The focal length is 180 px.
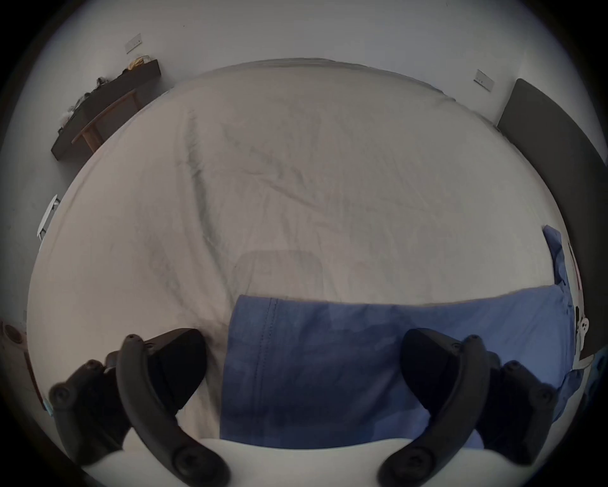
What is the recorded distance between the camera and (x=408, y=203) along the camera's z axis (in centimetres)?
12.3

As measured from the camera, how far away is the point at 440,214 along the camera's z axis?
0.12 m

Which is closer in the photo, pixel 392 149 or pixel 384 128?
pixel 392 149

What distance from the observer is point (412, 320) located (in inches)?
3.30

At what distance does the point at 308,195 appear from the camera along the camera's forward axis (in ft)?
0.40

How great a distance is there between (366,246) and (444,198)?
103 mm

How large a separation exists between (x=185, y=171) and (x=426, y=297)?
217mm

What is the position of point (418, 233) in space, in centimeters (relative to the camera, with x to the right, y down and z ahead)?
(8.1, -0.8, 11.1)

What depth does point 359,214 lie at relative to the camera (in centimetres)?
11.6

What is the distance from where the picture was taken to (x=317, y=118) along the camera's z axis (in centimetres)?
18.5

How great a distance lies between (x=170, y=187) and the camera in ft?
0.42

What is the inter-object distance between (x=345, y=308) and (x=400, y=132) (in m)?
0.23

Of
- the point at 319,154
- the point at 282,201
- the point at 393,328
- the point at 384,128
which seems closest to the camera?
the point at 393,328

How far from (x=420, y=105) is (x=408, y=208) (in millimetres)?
396

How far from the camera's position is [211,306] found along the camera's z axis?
0.281 ft

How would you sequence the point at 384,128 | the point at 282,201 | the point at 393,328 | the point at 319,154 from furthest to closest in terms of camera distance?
1. the point at 384,128
2. the point at 319,154
3. the point at 282,201
4. the point at 393,328

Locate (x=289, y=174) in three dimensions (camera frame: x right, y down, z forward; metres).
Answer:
(-0.012, -0.054, 0.132)

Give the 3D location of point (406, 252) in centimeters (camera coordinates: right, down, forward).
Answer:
(6.5, 0.5, 10.3)

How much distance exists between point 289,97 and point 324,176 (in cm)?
21.3

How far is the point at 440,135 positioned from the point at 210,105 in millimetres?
397

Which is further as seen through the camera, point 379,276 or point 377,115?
point 377,115

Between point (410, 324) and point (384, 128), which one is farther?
point (384, 128)

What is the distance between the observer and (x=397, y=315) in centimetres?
8.5
